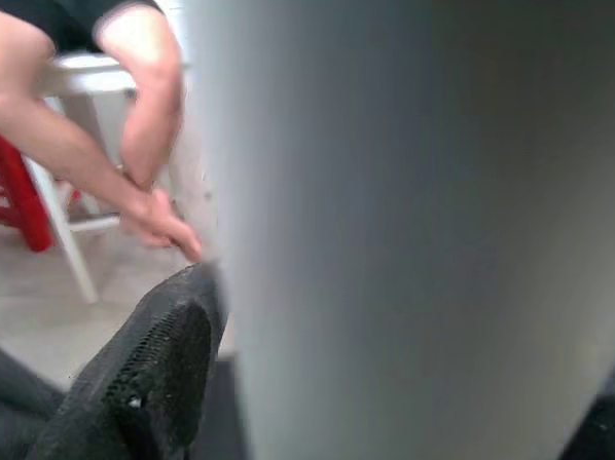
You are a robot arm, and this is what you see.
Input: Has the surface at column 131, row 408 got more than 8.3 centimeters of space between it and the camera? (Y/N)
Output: N
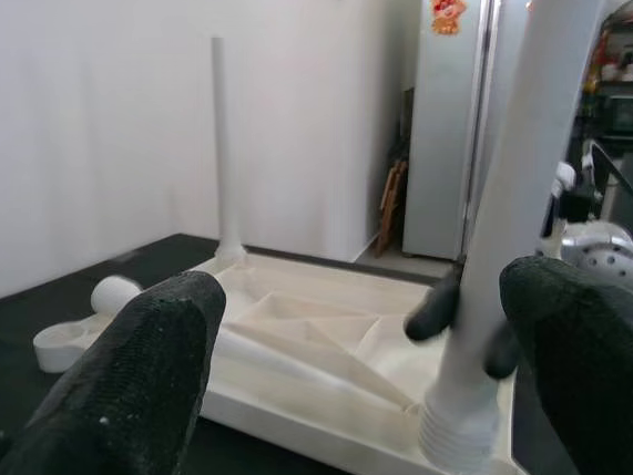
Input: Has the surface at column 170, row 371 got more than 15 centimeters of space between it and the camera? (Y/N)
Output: N
